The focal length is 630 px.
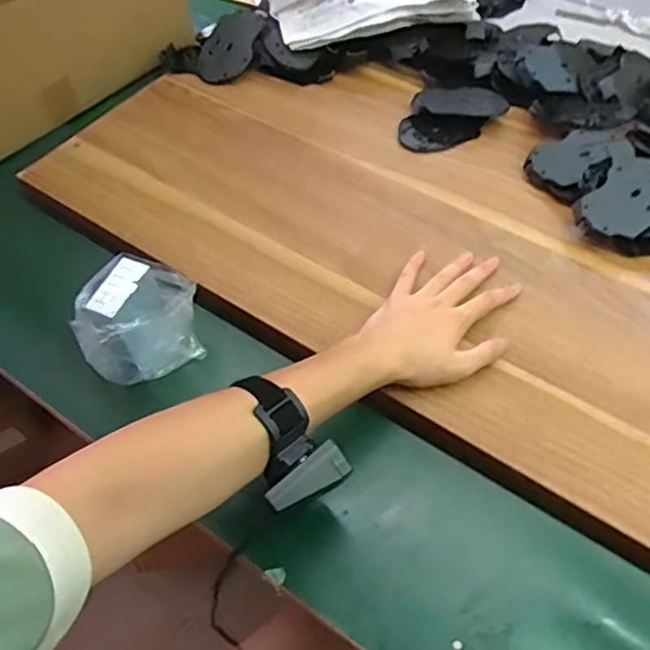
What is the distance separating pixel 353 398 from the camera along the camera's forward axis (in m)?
0.512

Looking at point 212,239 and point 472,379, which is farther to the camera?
point 212,239

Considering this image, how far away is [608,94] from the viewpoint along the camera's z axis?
2.564 feet

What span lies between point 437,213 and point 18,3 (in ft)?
1.779

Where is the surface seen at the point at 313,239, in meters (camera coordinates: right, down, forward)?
(-0.013, -0.093, 0.682)

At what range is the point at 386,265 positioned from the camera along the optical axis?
648 millimetres

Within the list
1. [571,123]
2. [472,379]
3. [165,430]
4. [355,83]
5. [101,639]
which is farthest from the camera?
[101,639]

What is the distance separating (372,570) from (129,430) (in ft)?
0.744

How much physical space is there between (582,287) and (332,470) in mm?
340

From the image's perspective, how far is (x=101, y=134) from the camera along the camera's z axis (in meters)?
0.784

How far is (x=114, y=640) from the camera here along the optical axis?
3.777 feet

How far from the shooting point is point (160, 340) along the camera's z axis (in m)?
0.585

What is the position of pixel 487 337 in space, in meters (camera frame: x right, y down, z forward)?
(0.153, 0.012, 0.593)

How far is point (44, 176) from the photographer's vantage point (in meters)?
0.747

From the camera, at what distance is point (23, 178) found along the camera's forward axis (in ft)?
2.449

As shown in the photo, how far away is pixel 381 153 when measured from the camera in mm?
756

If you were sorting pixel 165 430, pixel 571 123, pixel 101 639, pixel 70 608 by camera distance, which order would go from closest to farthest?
pixel 70 608 → pixel 165 430 → pixel 571 123 → pixel 101 639

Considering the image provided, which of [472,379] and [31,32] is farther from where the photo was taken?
[31,32]

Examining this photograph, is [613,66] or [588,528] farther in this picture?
[613,66]

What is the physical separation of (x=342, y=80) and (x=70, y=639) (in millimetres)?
1077

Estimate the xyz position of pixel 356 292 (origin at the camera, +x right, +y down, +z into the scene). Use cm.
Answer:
(3.2, -3.2, 63.5)

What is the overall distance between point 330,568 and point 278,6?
73.2 centimetres

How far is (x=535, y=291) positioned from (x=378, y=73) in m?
0.393
